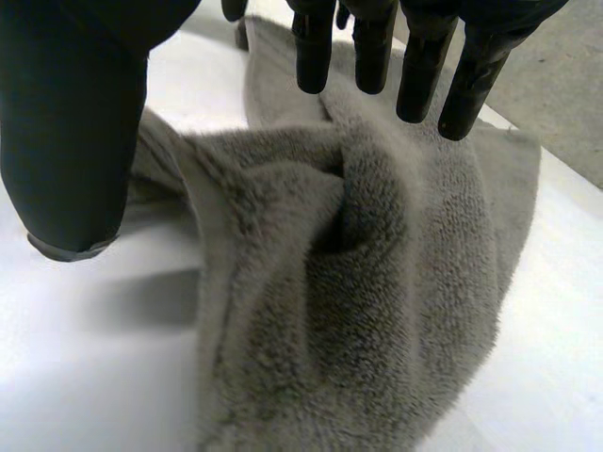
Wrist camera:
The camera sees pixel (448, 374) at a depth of 7 inches.
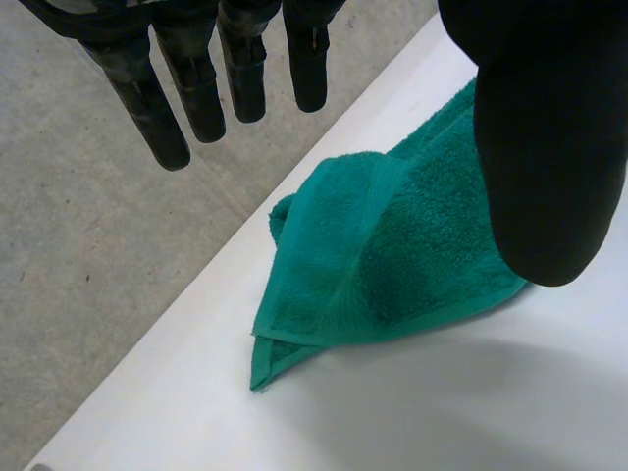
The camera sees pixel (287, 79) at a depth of 25 inches.
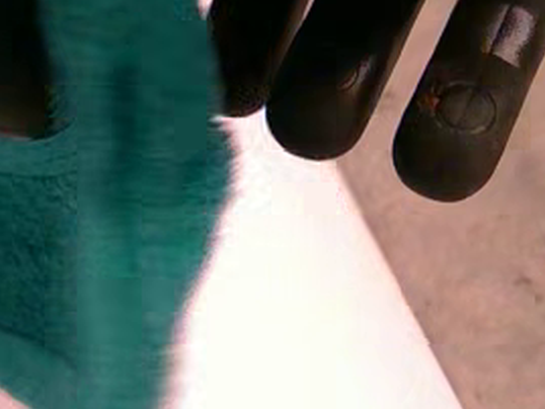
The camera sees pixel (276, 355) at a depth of 22 inches.
